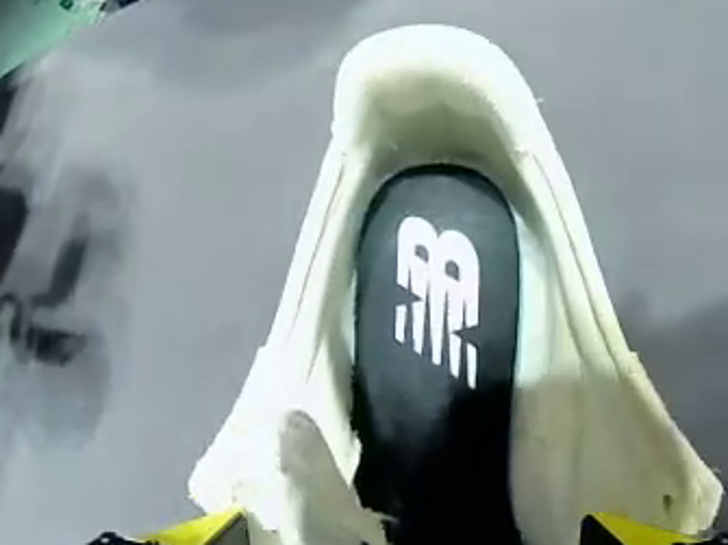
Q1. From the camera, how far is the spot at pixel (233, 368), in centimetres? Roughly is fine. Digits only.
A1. 21

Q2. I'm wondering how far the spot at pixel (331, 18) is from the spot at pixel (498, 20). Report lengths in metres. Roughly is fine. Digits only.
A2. 0.10

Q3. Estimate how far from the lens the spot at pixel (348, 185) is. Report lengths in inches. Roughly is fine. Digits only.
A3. 5

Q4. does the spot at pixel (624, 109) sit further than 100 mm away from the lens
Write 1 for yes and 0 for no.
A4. 1

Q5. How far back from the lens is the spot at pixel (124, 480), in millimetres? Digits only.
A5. 212

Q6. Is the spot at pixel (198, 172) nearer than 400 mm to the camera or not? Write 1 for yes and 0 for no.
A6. 1

